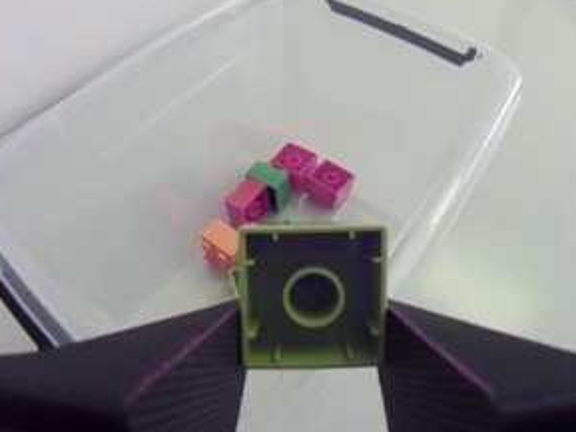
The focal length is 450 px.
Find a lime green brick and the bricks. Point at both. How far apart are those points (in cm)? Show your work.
Lime green brick: at (313, 287), depth ≈ 10.1 cm
Bricks: at (278, 192), depth ≈ 36.7 cm
Gap in the image plane ≈ 3.5 cm
Depth gap = 36.7 − 10.1 = 26.6 cm
Straight-line distance = √(gap in the image plane² + depth gap²) = √(3.5² + 26.6²) = 26.8 cm
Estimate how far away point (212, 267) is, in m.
0.351
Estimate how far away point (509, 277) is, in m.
0.365
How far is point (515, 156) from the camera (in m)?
0.460
